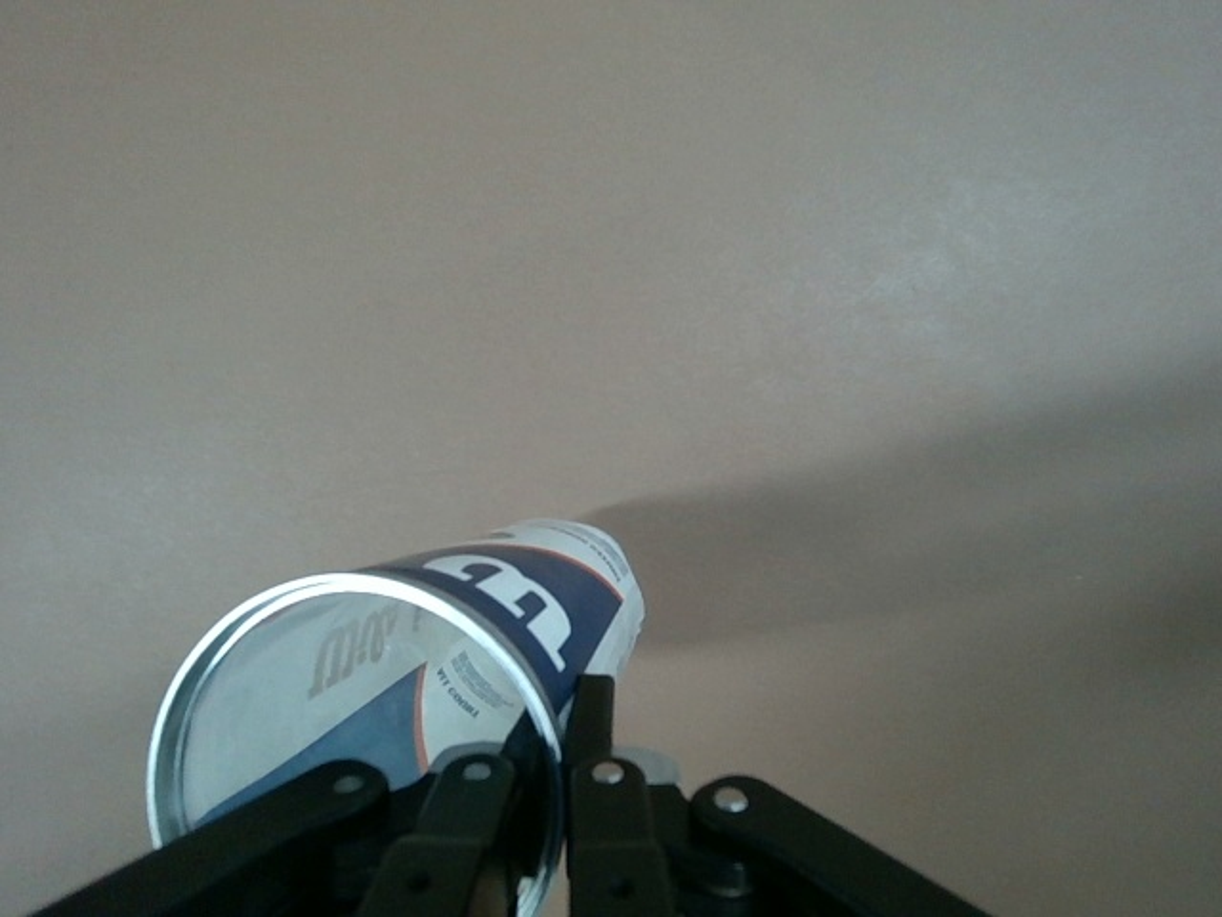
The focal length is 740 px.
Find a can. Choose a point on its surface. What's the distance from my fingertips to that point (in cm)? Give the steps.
Where the fingertips would meet: at (570, 746), depth ≈ 16.4 cm
Can: at (396, 663), depth ≈ 19.0 cm
Ahead = object depth - fingertip depth = 19.0 - 16.4 = 2.6 cm
Right of the fingertips ≈ -4.6 cm
Down from the fingertips ≈ -1.2 cm
Straight-line distance = √(ahead² + right² + down²) = √(2.6² + (-4.6)² + (-1.2)²) = 5.4 cm
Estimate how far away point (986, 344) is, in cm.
36.0
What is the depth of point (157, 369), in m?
0.37
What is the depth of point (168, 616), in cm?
36.7
